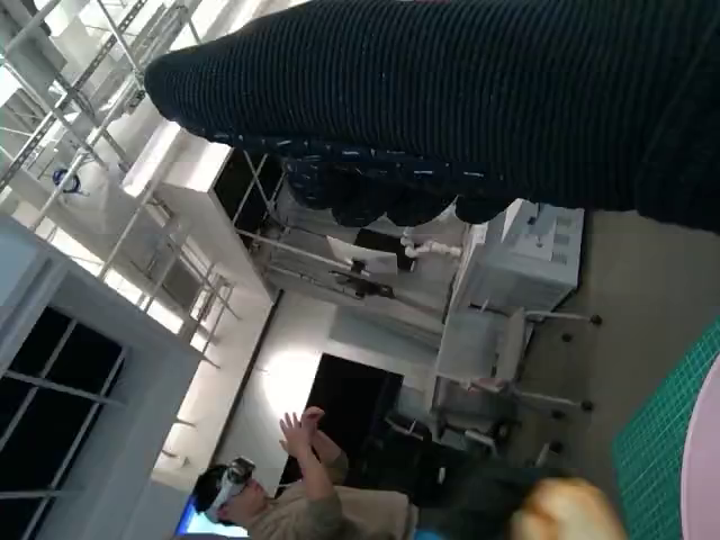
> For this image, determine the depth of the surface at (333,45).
Estimated at 8.3 cm.
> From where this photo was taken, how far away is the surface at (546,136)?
The surface at (546,136) sits about 7.3 cm away.
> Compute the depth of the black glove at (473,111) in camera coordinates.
About 7.6 cm from the camera.
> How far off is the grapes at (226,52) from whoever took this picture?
I can't find the grapes in this picture.
